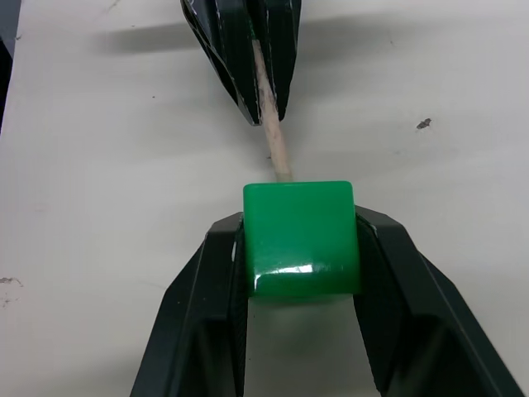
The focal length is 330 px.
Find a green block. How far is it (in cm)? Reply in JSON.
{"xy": [300, 225], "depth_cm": 7.9}
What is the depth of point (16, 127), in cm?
12.2
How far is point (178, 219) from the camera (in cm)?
10.7
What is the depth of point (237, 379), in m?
0.065
